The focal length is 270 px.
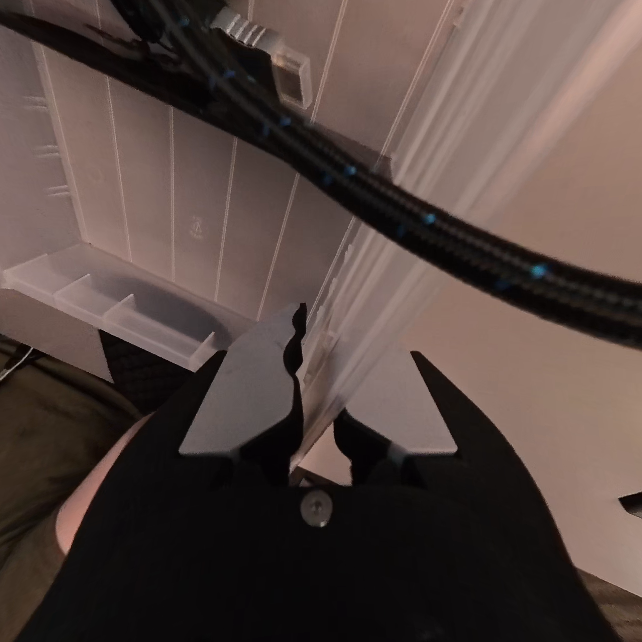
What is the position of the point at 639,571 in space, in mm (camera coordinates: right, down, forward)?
(361, 285, 306)

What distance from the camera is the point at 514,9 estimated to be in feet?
0.281

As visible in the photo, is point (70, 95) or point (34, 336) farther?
point (34, 336)

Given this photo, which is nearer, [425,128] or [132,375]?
[425,128]

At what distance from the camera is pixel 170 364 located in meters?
0.240

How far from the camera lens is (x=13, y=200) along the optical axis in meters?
0.159

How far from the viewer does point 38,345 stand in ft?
1.069

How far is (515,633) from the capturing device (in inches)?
1.46

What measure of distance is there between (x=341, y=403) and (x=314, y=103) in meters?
0.122

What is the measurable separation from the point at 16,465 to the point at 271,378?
0.442m

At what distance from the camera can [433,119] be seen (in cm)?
10.2

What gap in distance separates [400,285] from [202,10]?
11.6 cm

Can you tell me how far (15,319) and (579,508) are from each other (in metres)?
0.603

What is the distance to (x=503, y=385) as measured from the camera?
18.2cm

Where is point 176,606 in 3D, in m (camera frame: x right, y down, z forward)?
(-0.021, 0.042, 0.040)

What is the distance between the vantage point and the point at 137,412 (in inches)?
15.87

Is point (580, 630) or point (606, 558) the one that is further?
point (606, 558)
